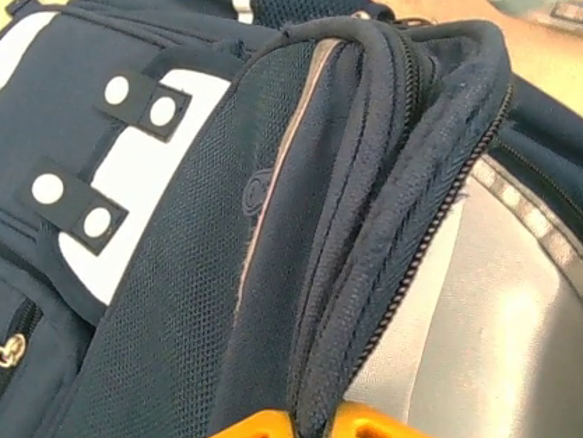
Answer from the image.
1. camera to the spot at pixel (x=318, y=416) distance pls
~82 millimeters
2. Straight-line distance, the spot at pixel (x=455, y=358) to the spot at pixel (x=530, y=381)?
~24 millimeters
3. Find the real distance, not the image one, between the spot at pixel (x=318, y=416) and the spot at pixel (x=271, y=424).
~7 millimeters
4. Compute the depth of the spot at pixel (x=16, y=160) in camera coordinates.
~274 millimeters
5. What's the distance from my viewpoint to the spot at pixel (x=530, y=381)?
~169 millimeters
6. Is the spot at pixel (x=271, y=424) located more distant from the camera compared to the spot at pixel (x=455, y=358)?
Nope
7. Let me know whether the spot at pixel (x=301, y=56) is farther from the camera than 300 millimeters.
Nope
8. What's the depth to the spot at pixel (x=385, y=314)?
~91 millimeters
